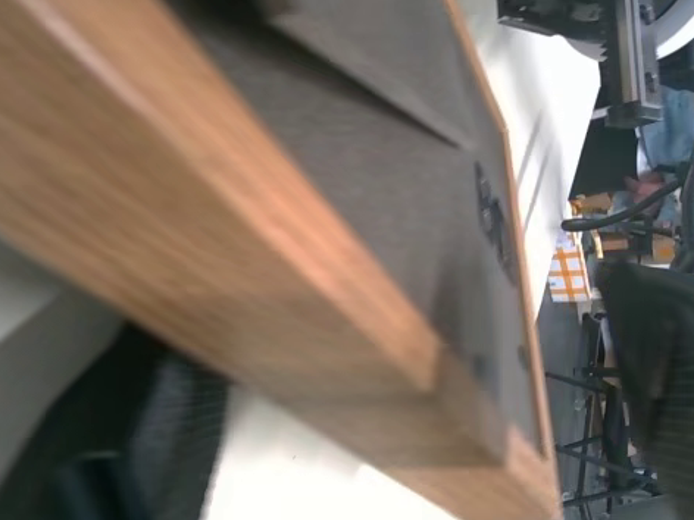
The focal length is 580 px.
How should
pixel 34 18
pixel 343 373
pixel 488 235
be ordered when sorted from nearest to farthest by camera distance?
pixel 34 18
pixel 343 373
pixel 488 235

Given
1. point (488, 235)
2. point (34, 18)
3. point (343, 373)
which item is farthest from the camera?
point (488, 235)

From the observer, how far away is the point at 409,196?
8.6cm

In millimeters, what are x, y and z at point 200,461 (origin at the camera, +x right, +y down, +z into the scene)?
(-19, 26, 77)

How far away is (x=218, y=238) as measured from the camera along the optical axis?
0.182 ft

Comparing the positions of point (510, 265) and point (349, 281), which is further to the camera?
point (510, 265)

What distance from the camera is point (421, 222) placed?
8.7cm

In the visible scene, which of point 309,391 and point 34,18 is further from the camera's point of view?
point 309,391

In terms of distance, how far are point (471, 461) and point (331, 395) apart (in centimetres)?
2.8

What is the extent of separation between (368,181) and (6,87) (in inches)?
1.64

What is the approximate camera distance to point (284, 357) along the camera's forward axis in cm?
6.6

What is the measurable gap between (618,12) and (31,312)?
14.0 cm

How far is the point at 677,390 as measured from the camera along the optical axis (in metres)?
0.07

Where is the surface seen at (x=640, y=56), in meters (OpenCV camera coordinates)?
(0.071, -0.049, 0.134)

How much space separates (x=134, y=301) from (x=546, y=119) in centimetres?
28.0

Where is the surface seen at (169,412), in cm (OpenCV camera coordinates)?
(-2.1, 1.8, 7.1)

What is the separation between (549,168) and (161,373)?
0.889ft

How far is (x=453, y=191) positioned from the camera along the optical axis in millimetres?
104

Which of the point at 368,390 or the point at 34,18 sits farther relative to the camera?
the point at 368,390

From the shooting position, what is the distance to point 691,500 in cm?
7.1

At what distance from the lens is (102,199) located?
56 millimetres

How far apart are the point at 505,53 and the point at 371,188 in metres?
0.20

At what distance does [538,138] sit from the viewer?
0.29 metres
